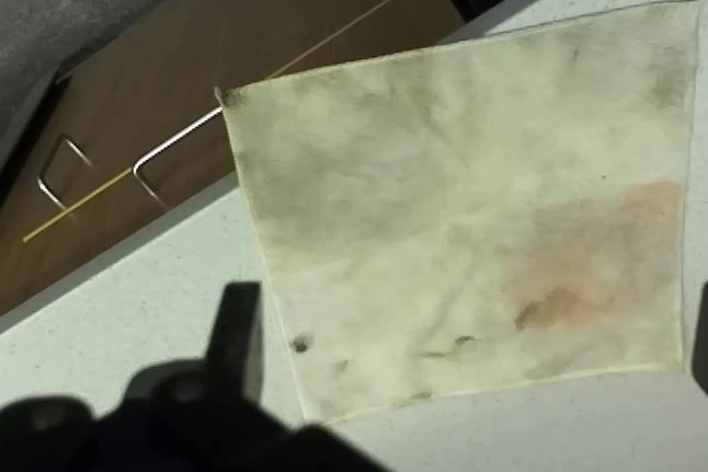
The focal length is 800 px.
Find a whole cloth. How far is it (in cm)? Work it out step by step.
Pixel: (471, 193)
Opposite edges: (260, 252), (685, 182)
Size in the image = √((685 − 260)² + (252 − 182)²) = 431 px
Physical size ≈ 29.0 cm
Depth = focal length × physical size ÷ size in the image = 800 × 29.0 ÷ 431 = 53.8 cm
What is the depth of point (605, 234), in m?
0.560
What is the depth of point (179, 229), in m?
0.544
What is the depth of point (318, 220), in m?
0.543
